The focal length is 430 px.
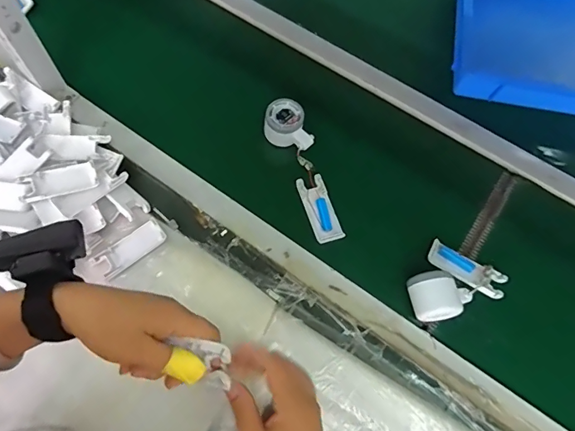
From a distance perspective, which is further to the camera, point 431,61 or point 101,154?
point 431,61

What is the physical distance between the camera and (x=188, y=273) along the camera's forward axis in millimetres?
583

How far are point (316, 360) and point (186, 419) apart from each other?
0.181 m

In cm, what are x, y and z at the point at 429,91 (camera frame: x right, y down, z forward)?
(24.5, -21.8, 77.8)

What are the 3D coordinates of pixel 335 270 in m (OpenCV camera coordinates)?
(0.065, 0.076, 0.614)

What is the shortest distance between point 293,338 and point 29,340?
12.81 inches

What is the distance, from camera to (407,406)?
559 mm

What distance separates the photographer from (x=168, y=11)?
29.37 inches

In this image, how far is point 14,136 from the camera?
1.908ft

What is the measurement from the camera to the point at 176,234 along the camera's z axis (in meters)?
0.606

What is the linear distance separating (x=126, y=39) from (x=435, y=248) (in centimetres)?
60.8

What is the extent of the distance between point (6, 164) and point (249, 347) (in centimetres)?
43.3

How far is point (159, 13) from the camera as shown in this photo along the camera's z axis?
29.35 inches

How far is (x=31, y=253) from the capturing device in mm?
316

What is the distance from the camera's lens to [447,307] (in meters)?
0.572

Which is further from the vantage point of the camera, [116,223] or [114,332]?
[116,223]

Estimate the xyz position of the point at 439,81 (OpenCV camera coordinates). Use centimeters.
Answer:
(26.5, -23.6, 78.3)

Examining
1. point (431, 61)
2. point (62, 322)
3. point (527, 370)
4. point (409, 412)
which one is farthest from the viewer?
point (431, 61)

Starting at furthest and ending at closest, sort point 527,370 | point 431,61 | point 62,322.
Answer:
point 431,61
point 527,370
point 62,322

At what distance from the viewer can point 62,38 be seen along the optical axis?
71.5 cm

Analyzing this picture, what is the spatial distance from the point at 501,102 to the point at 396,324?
419mm

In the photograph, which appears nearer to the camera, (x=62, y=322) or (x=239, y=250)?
(x=62, y=322)

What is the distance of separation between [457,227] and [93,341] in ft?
1.726
